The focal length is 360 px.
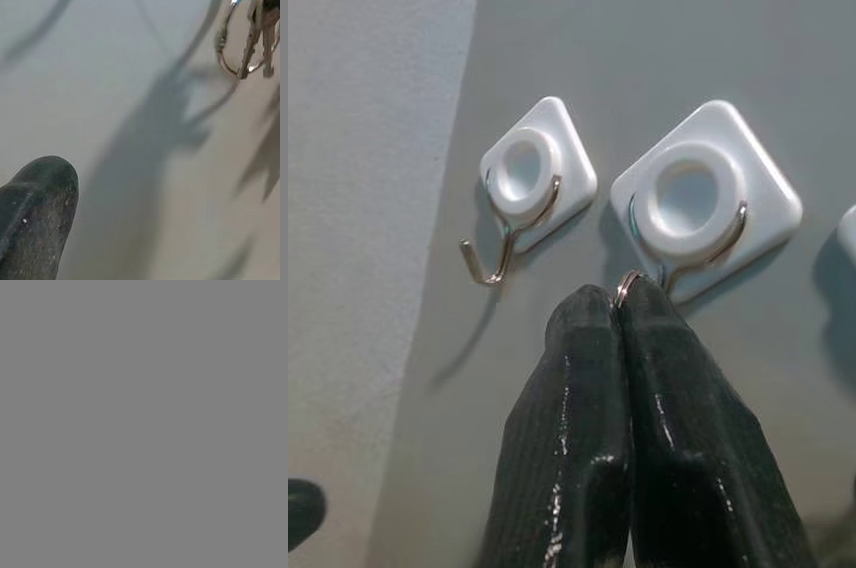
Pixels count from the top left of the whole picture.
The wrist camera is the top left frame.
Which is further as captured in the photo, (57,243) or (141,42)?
(141,42)

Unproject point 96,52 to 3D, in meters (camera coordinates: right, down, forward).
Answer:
(-0.017, -0.036, 0.149)

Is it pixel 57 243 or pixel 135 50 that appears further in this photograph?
pixel 135 50

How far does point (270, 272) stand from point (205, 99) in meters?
0.136

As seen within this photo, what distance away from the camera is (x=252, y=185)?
20.2 centimetres

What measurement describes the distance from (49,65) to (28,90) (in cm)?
1.3

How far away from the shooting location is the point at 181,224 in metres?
0.193

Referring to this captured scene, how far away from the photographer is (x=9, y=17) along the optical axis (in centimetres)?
13.5

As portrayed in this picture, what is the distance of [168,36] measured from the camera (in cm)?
15.7

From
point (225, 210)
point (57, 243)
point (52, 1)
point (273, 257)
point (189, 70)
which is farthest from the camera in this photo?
point (273, 257)

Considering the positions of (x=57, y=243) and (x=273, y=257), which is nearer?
(x=57, y=243)

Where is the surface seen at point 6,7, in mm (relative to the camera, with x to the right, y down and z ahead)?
(-48, -48, 134)

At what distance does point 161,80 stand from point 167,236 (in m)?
0.084

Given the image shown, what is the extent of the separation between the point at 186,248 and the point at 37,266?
140mm

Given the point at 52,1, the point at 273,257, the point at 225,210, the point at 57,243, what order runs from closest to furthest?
the point at 57,243, the point at 52,1, the point at 225,210, the point at 273,257

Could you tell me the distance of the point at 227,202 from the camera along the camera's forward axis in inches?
7.86

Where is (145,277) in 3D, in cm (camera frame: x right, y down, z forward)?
(0.3, 7.6, 19.7)

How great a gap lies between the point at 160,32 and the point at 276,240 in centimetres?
15.3

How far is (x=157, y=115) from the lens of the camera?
167 mm

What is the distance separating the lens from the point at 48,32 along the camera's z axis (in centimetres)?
14.1

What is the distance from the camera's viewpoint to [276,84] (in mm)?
187

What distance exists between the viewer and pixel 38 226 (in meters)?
0.073

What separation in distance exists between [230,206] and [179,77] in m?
0.082
